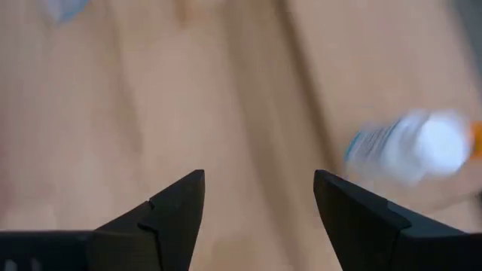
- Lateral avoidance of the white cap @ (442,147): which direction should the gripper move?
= left
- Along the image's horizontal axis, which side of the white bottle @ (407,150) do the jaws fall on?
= left
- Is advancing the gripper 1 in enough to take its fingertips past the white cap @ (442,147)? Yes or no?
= No.
